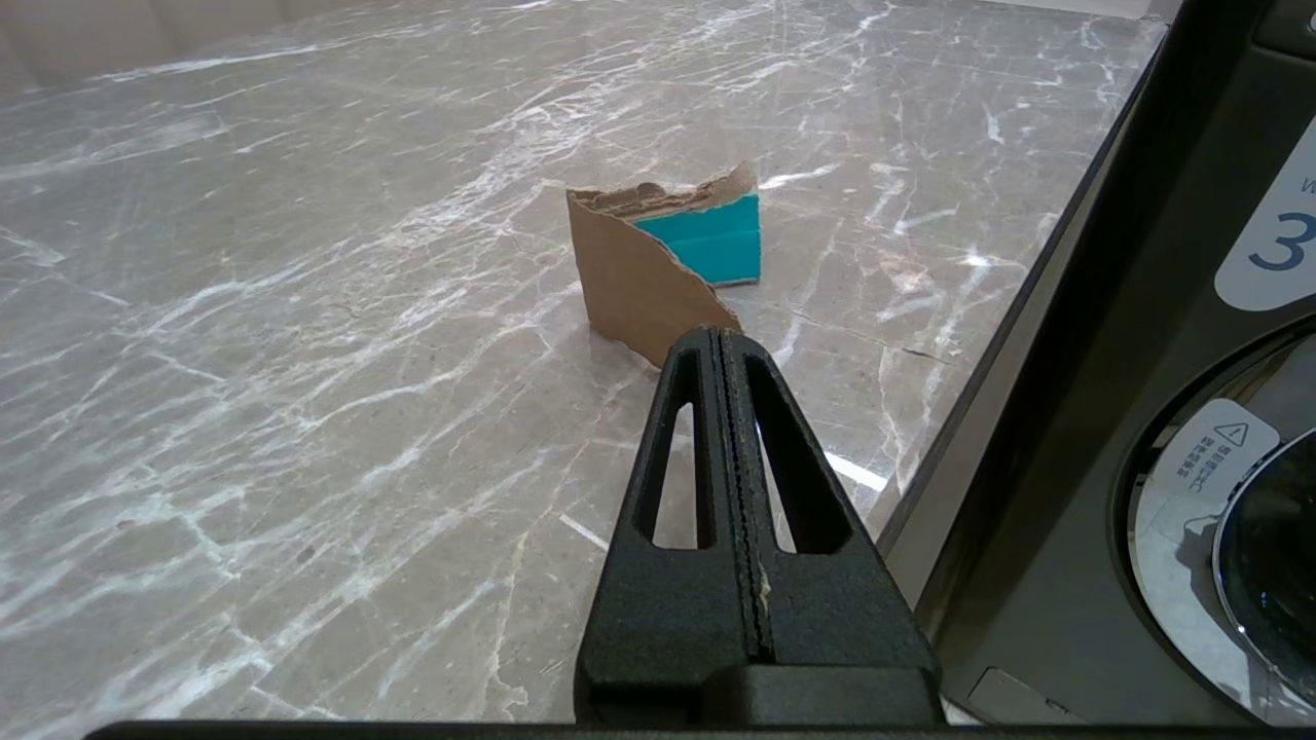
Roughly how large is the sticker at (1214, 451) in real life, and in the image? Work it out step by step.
Real size ~ 9.1 cm
Opposite edges: (1175, 494), (1251, 412)
Size in the image = sqrt((1251 - 1175)**2 + (494 - 412)**2) = 112 px
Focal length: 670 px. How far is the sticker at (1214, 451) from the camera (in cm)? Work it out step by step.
Depth = focal length * real size / size in the image = 670 * 9.1 / 112 = 54.4 cm
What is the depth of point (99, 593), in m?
0.143
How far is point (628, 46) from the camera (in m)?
0.462
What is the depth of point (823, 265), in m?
0.232
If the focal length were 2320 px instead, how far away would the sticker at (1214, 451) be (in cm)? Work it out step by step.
Depth = focal length * real size / size in the image = 2320 * 9.1 / 112 = 188.5 cm
